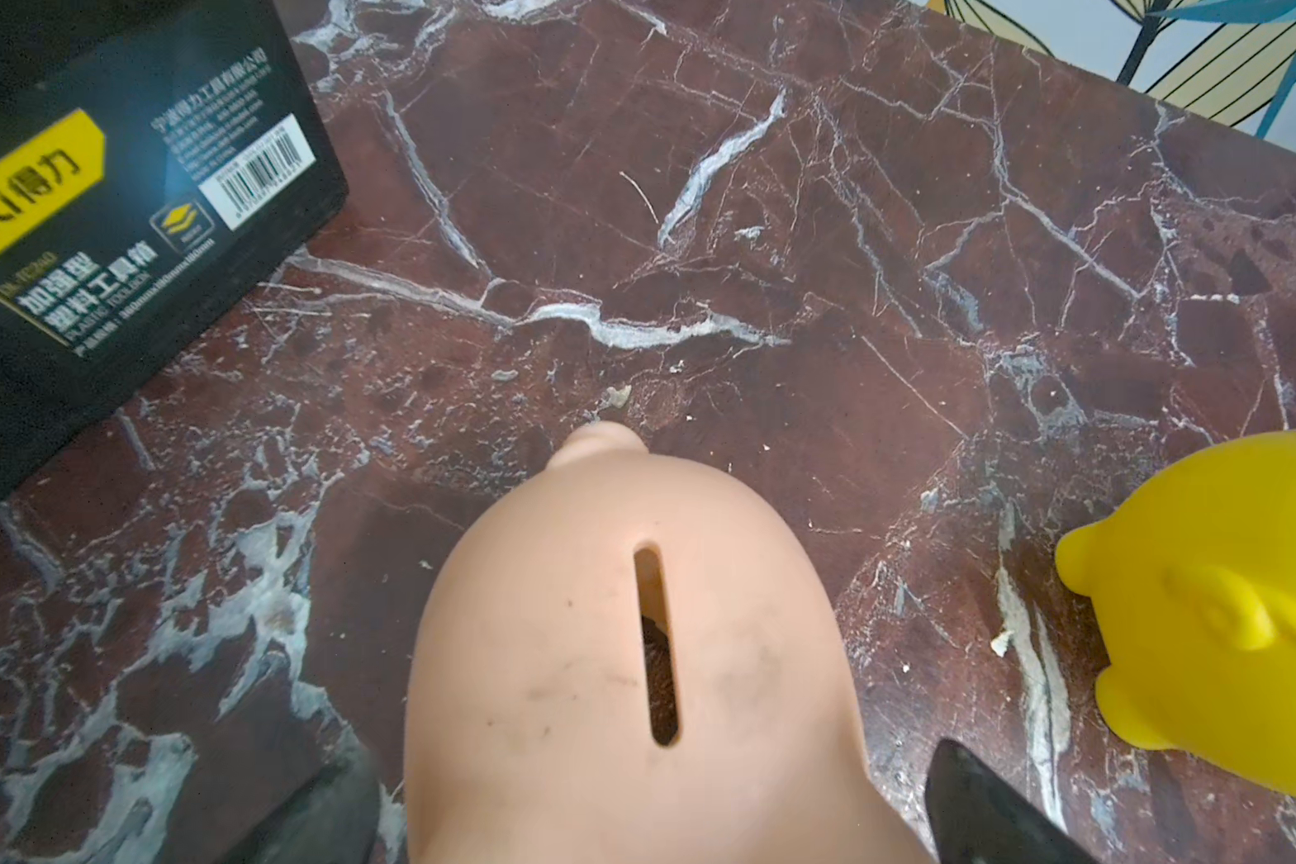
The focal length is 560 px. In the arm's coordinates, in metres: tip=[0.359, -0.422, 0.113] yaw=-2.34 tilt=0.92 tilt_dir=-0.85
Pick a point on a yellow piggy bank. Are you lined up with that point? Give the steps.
Yellow piggy bank: at (1260, 578)
Where the gripper would land if lowered straight down: (650, 765)
Offset right in the picture ≈ 0.159 m
Offset up in the picture ≈ 0.038 m
Picture right, in the arm's axes = (cos(yaw), sin(yaw)) = (cos(-2.34), sin(-2.34)) = (-0.696, -0.718)
Picture up, in the arm's axes = (-sin(yaw), cos(yaw)) = (0.718, -0.696)
Move = offset right × picture right + offset up × picture up = 0.159 × (-0.696, -0.718) + 0.038 × (0.718, -0.696) = (-0.083, -0.141) m
Goal = tip + move = (0.359, -0.422) + (-0.083, -0.141) = (0.276, -0.563) m
Distance to move = √((-0.083)² + (-0.141)²) = 0.164 m
Lined up (within 0.02 m)? 0.164 ≥ 0.02, so no
